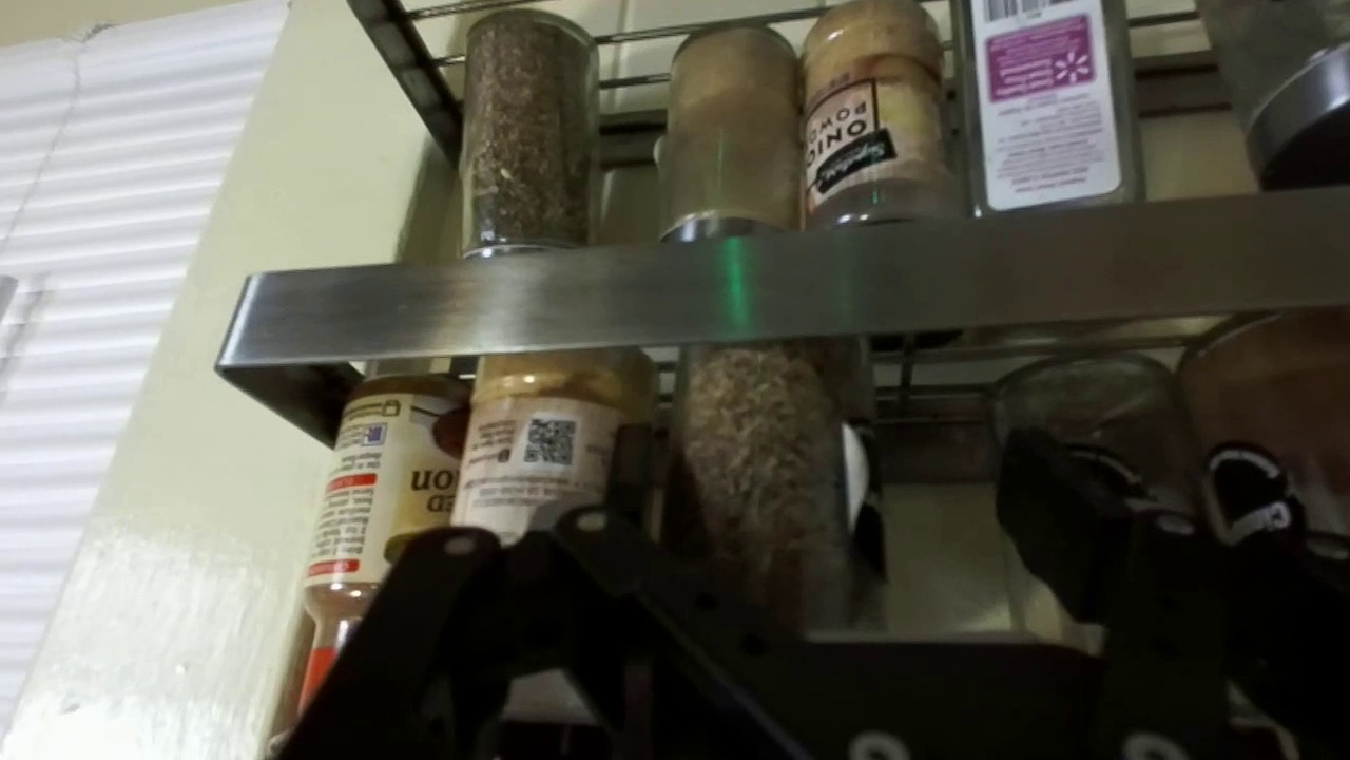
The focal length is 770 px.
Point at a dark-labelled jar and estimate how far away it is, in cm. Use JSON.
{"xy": [1255, 464], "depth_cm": 15.7}
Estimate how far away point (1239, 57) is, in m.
0.182
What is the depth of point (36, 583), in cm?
35.1
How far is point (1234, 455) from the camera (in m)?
0.161
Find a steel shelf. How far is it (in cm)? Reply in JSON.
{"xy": [779, 300], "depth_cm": 15.0}
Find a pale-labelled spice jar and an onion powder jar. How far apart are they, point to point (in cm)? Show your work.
Pale-labelled spice jar: pixel (537, 454), depth ~ 15.7 cm
Onion powder jar: pixel (881, 116), depth ~ 21.4 cm
Difference across the image ~ 12.2 cm
Depth difference = 21.4 - 15.7 = 5.7 cm
Total distance = sqrt(difference across the image**2 + depth difference**2) = sqrt(12.2**2 + 5.7**2) = 13.5 cm
